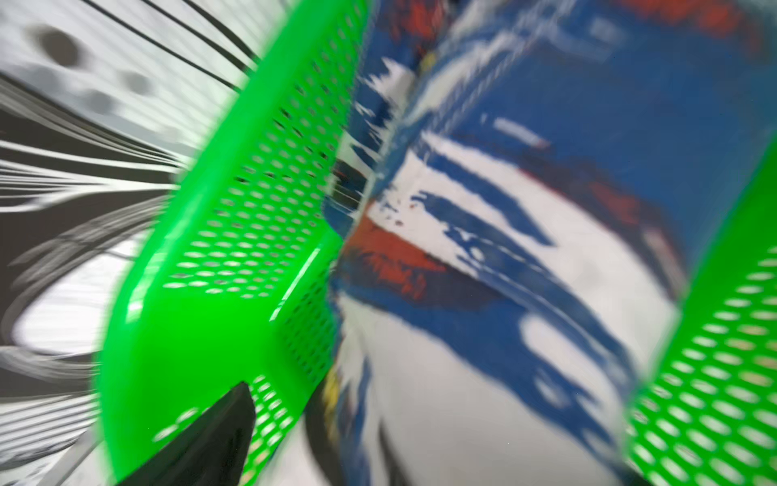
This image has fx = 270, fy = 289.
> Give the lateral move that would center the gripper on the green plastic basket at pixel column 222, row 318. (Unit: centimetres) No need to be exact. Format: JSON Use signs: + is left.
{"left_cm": 12}
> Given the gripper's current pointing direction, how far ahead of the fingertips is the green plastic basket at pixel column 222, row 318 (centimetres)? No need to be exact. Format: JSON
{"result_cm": 9}
